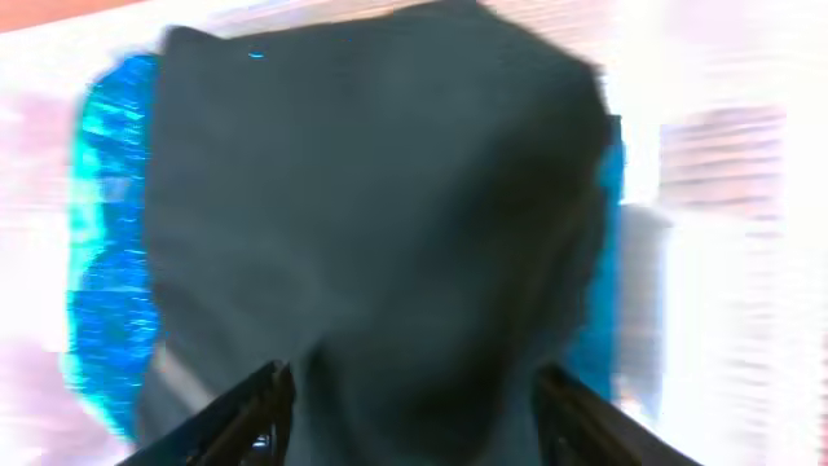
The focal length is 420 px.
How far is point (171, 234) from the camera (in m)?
0.192
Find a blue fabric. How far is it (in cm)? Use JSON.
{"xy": [113, 317], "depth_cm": 21.4}
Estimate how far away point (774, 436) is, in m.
0.220
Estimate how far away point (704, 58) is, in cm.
22.1
